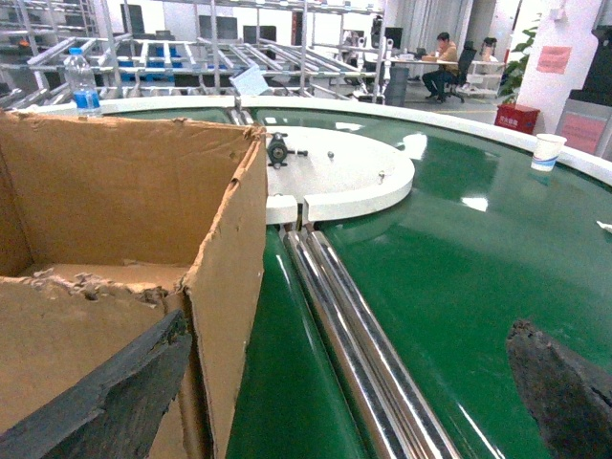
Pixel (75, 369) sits 7.3 inches from the camera.
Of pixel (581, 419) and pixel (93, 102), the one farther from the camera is pixel (93, 102).
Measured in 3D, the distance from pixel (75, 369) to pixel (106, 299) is 2.0 inches.
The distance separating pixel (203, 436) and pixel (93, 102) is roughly 47.5 inches.
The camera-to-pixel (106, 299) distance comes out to 6.5 inches.
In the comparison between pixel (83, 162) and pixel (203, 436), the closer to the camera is pixel (203, 436).
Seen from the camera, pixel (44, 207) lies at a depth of 18.6 inches.
